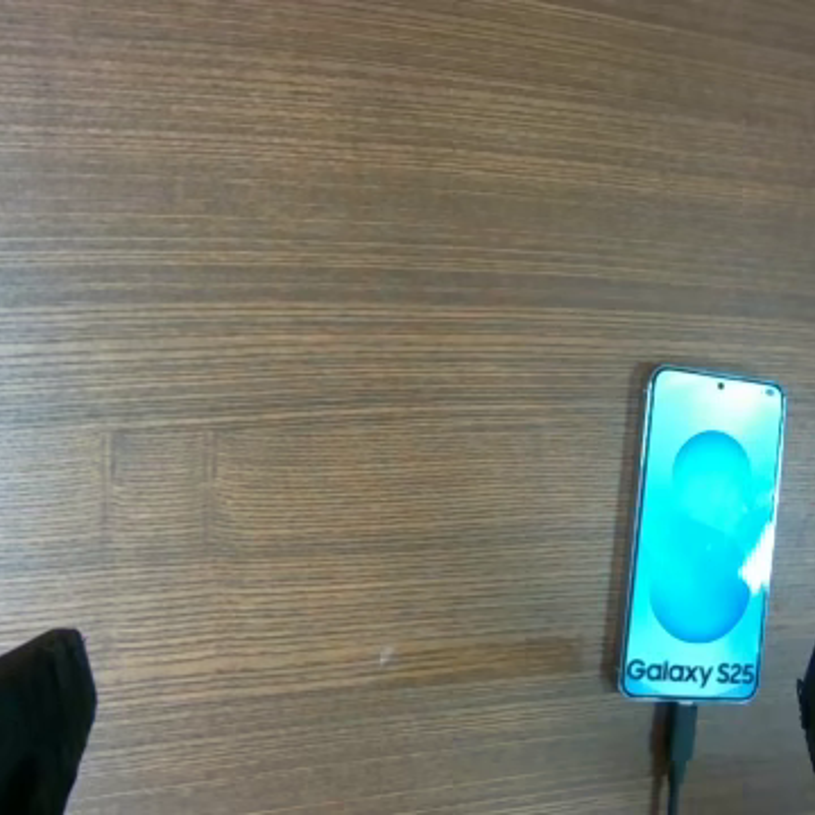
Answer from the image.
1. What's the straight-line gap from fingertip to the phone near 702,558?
26.0 centimetres.
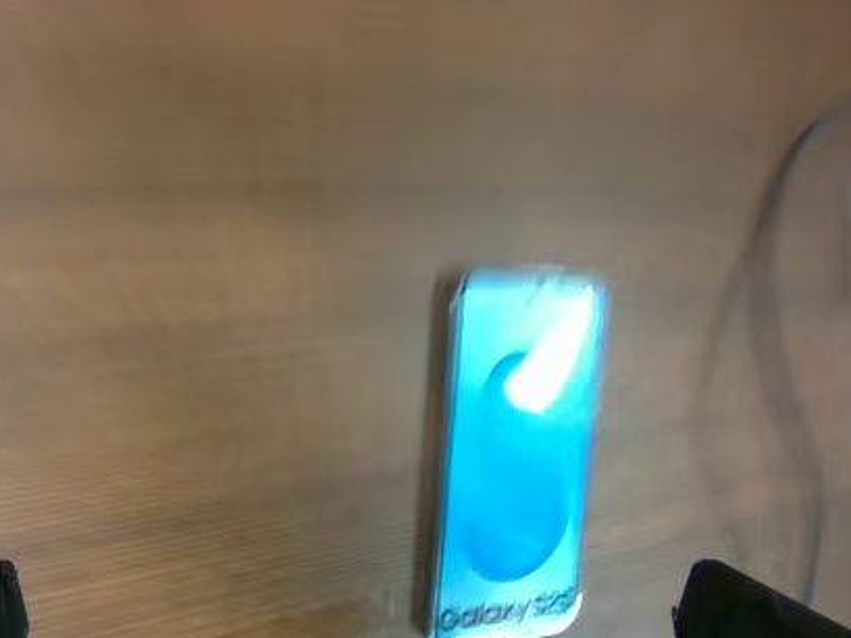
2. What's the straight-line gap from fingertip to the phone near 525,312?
18.7 centimetres.
